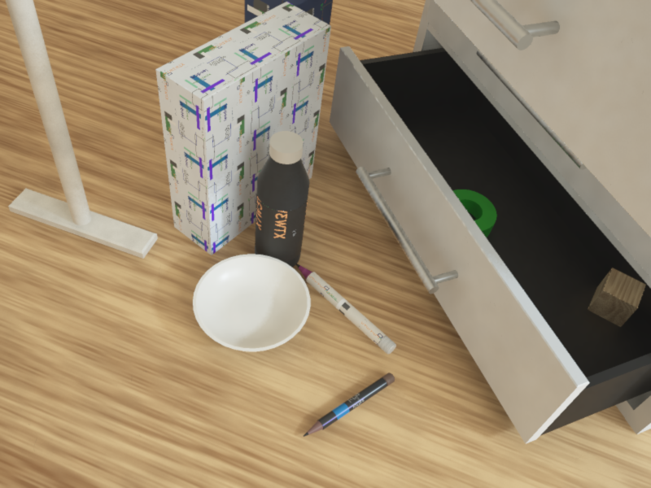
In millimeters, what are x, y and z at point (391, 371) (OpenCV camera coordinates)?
(64, 123, 603)

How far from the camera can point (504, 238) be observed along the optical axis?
70.3 cm

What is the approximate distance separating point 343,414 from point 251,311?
0.458 feet

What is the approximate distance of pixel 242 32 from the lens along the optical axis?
1.896 feet

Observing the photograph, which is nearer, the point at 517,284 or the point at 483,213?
the point at 517,284

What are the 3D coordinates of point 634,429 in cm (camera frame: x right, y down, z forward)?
(29.3, 17.5, 59.0)

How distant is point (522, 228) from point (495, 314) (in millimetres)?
205

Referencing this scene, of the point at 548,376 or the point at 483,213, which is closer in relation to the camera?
the point at 548,376

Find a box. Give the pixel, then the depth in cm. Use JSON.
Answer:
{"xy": [238, 117], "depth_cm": 56.4}

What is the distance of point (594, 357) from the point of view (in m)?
0.615

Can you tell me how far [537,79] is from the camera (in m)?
0.414

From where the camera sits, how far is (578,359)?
0.611m

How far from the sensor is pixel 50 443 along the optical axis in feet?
1.720

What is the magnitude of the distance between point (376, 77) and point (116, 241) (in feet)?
1.188

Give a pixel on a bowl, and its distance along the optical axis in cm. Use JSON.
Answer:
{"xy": [251, 302], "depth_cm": 63.1}

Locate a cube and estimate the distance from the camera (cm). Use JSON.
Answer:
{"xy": [617, 297], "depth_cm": 62.0}

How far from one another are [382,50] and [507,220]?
1.227 ft

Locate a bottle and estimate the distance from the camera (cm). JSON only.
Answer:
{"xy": [281, 200], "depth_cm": 58.0}

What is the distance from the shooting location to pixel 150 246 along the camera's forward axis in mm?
662

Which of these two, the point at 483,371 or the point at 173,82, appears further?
the point at 483,371

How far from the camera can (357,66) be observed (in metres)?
0.697
